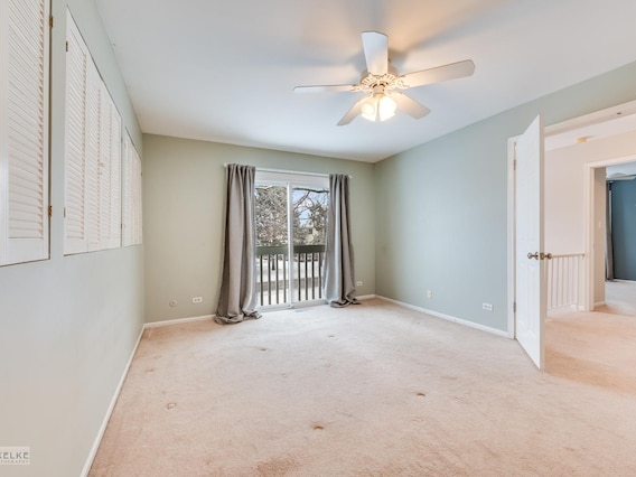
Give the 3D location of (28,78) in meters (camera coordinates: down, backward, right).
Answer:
(-0.52, -0.94, -0.94)

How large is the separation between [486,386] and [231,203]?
11.5 ft

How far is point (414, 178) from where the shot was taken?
4411mm

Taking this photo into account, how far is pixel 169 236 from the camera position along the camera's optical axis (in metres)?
3.83

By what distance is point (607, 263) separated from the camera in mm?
6758

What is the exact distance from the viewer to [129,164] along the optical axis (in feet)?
8.90

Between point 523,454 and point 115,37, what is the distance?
3.52 meters

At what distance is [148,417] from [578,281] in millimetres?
5698

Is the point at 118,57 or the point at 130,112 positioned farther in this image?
the point at 130,112

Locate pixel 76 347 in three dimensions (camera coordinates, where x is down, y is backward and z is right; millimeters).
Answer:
(496, -1318, -1096)

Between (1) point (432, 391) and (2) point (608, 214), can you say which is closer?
(1) point (432, 391)

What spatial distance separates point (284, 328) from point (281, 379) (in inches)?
51.1

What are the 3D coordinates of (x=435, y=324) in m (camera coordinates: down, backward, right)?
(1.10, -3.68, 1.51)

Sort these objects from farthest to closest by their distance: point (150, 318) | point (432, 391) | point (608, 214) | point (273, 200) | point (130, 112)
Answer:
point (608, 214) > point (273, 200) > point (150, 318) > point (130, 112) > point (432, 391)

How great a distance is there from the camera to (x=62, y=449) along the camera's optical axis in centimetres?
114

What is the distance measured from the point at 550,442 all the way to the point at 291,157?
423cm

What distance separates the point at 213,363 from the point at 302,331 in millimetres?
1154

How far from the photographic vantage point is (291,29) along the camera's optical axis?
188cm

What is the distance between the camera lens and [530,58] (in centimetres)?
219

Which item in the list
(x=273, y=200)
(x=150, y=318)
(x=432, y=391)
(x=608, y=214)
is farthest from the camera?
(x=608, y=214)

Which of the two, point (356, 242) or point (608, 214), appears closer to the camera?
point (356, 242)

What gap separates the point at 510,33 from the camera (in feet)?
6.26

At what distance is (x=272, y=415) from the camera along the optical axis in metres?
1.84
